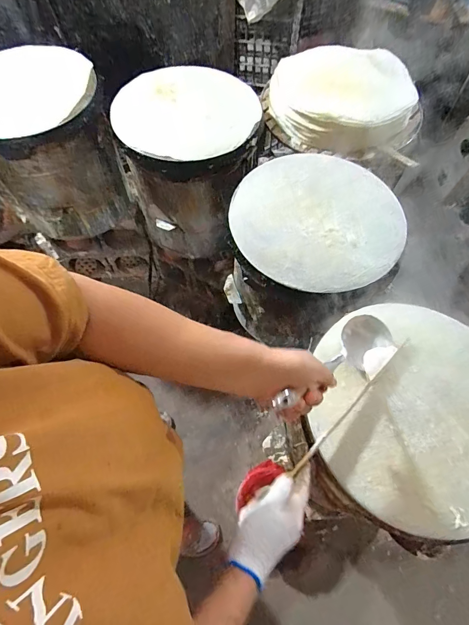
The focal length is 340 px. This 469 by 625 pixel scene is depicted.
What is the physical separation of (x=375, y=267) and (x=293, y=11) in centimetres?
88.7

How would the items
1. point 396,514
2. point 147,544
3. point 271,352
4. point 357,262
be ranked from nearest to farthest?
point 147,544 < point 271,352 < point 396,514 < point 357,262

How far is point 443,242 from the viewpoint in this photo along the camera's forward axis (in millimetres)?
1390

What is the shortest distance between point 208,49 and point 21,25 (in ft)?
2.004

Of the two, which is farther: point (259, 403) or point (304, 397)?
point (259, 403)

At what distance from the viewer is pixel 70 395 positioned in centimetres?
24.6

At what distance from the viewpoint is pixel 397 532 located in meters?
0.491

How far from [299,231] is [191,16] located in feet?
2.842

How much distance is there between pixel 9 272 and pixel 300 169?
0.622 m

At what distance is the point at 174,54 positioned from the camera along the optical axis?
119.7 cm

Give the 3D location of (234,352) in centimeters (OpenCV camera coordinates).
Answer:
(0.0, 4.1, 35.0)

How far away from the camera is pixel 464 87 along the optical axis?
117.1cm

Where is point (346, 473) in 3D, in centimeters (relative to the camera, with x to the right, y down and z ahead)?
(16.8, 24.3, 51.9)

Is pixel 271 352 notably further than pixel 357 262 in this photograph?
No

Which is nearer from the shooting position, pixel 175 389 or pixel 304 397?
pixel 304 397

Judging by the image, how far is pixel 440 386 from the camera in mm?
552

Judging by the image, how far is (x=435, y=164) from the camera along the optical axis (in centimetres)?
127.2

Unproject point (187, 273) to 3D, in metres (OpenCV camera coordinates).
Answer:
(-0.197, -0.167, 1.460)

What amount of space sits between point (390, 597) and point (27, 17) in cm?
206.0

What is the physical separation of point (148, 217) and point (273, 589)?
1.167 m

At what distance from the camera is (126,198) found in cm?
106.8

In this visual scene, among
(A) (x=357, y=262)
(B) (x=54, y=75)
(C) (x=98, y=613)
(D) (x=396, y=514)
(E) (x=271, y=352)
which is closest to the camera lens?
(C) (x=98, y=613)

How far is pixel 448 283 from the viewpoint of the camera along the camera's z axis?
4.571 ft
